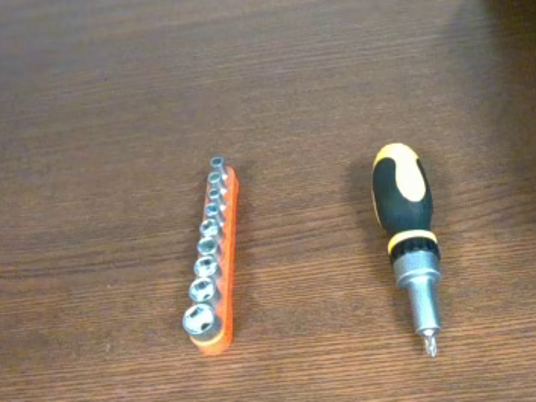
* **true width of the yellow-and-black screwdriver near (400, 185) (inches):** 0.9
